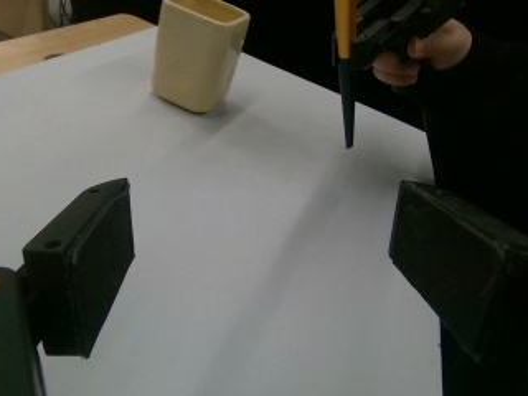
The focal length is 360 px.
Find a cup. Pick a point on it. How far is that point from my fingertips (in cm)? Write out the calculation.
Where the fingertips would meet: pixel (258, 204), depth ≈ 11.2 cm
Cup: pixel (203, 25), depth ≈ 36.5 cm
Forward = object depth − fingertip depth = 36.5 − 11.2 = 25.3 cm
Right of the fingertips ≈ -3.3 cm
Down from the fingertips ≈ -17.9 cm
Straight-line distance = √(forward² + right² + down²) = √(25.3² + (-3.3)² + (-17.9)²) = 31.2 cm
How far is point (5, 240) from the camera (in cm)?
25.1
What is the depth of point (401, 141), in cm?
52.2
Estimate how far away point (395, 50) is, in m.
0.315
